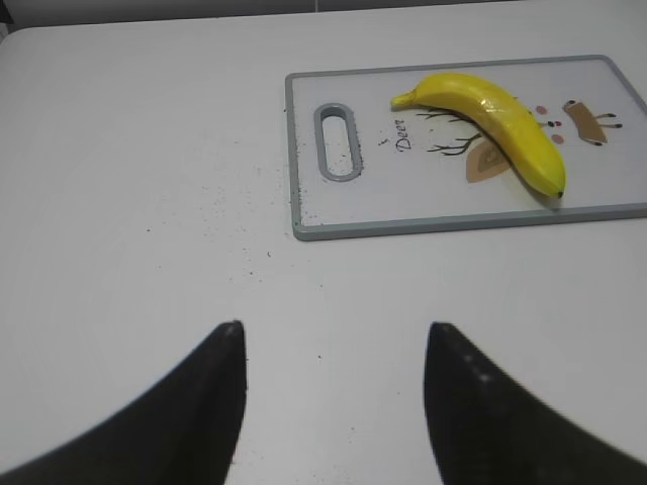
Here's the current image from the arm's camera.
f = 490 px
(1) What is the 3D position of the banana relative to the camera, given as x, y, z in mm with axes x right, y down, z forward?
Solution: [141, -121, 463]
